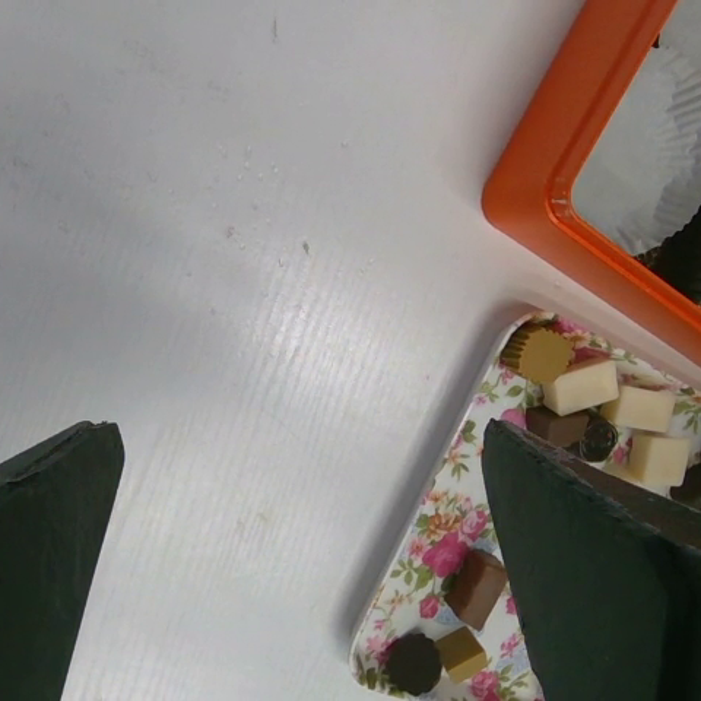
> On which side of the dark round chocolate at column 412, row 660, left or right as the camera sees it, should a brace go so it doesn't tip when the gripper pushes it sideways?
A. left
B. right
B
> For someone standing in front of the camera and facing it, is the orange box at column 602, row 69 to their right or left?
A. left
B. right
A
